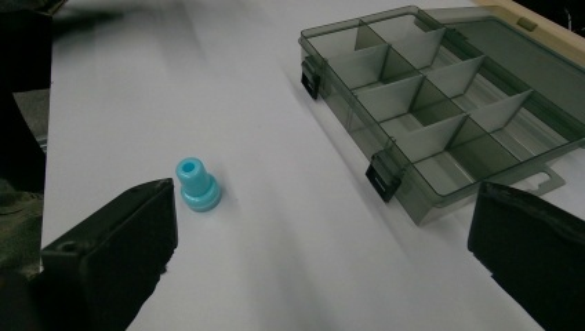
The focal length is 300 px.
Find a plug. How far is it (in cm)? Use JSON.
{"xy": [196, 184], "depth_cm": 19.4}
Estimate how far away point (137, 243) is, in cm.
6.9
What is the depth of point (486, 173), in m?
0.210
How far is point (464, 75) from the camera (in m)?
0.258
